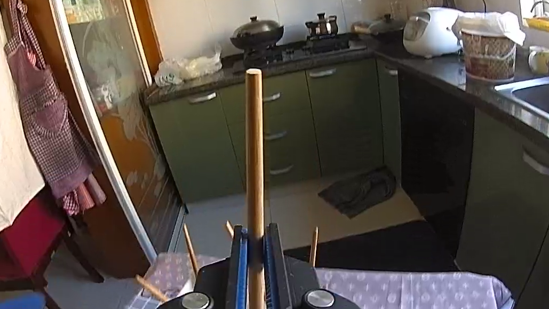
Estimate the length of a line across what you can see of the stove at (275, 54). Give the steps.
Physical size ~ 73.4 cm
Endpoints: (231, 63), (351, 41)
Size in the image = sqrt((351 - 231)**2 + (63 - 41)**2) = 122 px
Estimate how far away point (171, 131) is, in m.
1.816
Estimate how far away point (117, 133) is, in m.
1.397
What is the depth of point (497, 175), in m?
0.761
